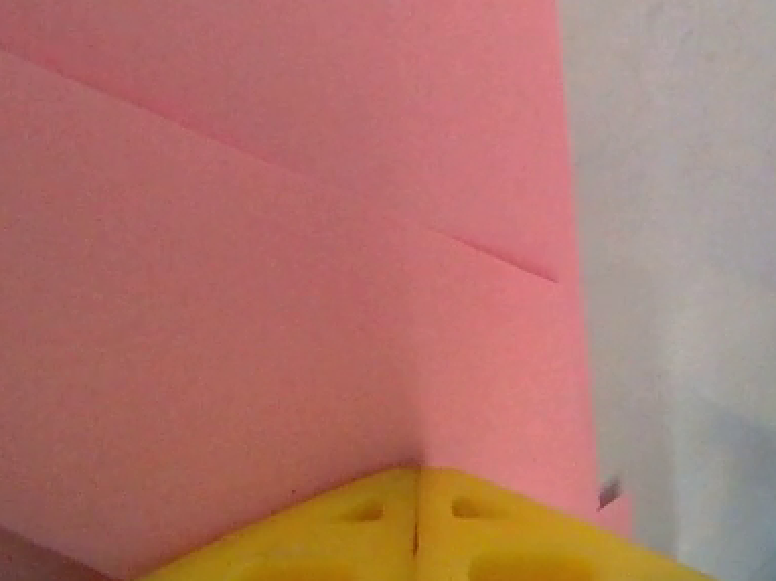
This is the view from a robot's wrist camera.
Q: Operator question: how far should I jog the arm left/right and up/down to center on the pink paper at 201,237? Roughly is fine.
A: 19 millimetres left, then 40 millimetres up
Q: Give me the depth of the pink paper at 201,237. Roughly is fine.
A: 69 millimetres
